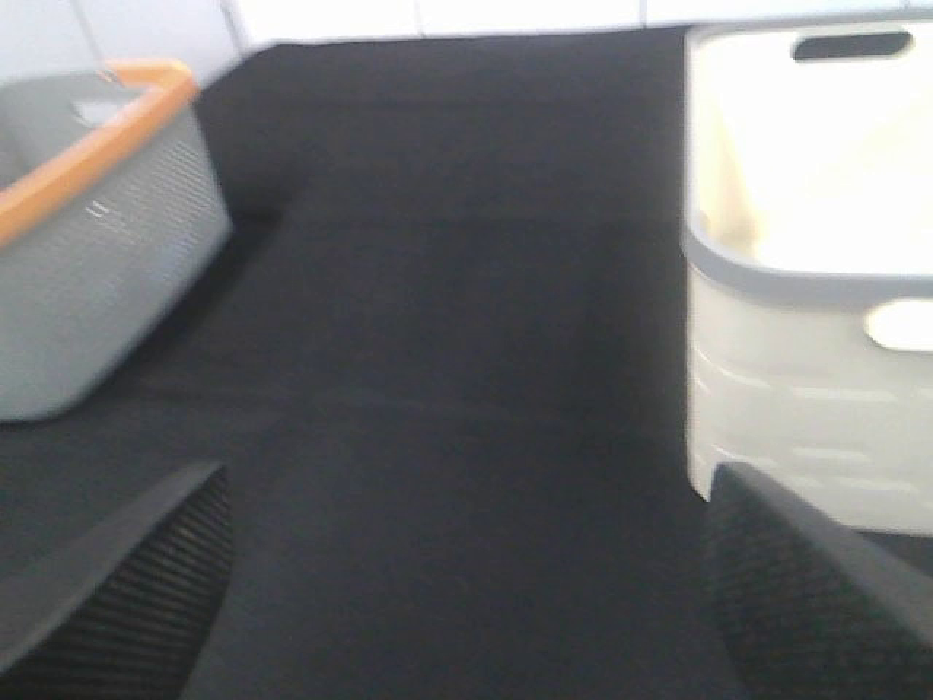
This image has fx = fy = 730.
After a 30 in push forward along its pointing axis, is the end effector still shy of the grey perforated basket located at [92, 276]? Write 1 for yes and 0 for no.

0

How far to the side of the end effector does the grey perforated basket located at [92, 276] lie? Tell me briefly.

Estimate: 9.1 in left.

